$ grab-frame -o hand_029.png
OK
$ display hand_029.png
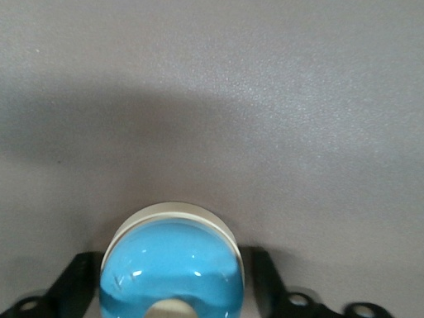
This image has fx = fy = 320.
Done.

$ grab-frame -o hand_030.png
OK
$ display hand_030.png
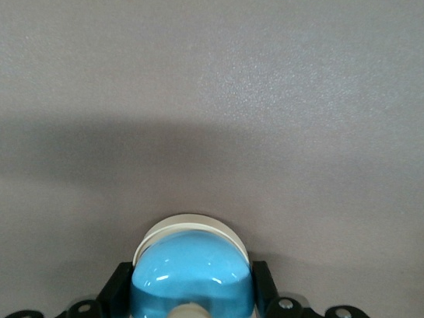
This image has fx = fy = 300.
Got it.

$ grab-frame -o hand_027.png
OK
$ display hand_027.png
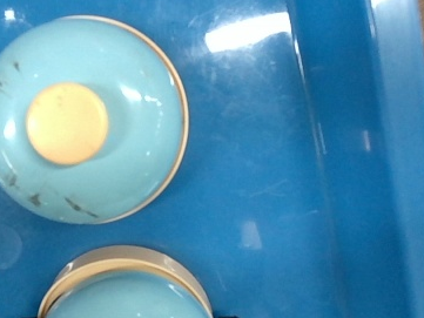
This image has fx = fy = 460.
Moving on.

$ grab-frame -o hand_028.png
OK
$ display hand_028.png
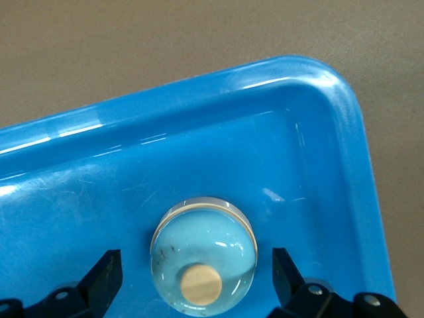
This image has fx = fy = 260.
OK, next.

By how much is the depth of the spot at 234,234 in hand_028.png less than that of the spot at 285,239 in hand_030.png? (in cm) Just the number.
2.3
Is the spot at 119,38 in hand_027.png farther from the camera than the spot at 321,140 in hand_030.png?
No.
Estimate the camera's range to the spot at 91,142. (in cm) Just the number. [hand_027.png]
10.7
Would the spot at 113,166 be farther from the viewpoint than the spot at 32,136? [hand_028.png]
Yes.
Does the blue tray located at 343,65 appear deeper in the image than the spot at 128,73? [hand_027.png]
Yes.
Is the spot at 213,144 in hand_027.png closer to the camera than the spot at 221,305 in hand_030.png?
No.
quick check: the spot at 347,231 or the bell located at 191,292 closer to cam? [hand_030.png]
bell located at 191,292
